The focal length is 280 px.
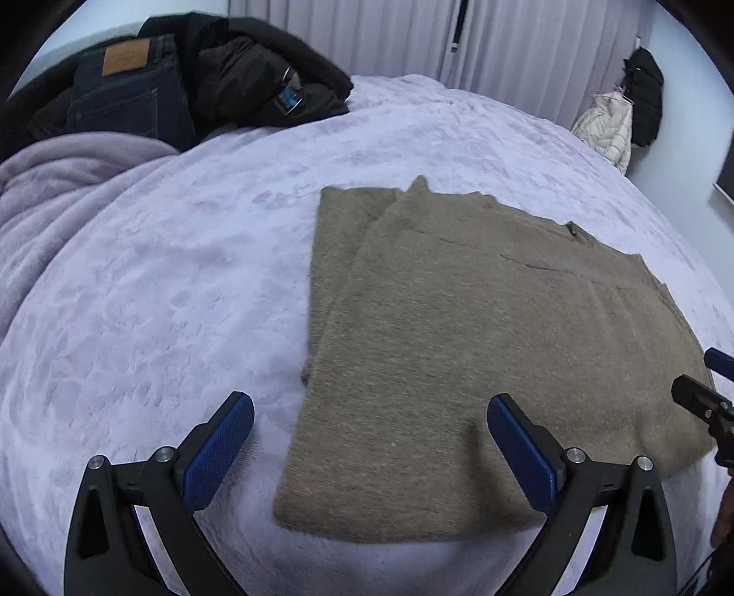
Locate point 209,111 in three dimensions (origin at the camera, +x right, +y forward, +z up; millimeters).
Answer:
(-273, 333, 344)

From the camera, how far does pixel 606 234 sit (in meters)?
0.30

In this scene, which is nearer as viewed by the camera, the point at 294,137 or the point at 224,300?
the point at 224,300

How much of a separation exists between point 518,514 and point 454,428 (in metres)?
0.06

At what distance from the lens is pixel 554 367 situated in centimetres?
14.2

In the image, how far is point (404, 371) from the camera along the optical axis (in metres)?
0.14

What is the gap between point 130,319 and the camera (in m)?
0.14

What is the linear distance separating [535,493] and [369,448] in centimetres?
7.4

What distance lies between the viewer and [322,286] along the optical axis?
170mm

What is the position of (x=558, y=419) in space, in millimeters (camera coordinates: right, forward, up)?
(106, 125, -60)

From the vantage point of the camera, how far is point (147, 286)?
0.16 meters

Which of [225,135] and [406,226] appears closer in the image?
[406,226]

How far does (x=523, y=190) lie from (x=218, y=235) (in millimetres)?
375

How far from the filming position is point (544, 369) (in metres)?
0.14

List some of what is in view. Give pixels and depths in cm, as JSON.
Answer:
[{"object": "lilac bedspread", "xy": [161, 298], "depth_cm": 15.8}, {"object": "tan sweater", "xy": [482, 330], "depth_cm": 15.5}]

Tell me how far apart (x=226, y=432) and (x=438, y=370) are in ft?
0.34

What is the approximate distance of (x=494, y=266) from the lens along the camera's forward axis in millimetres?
198
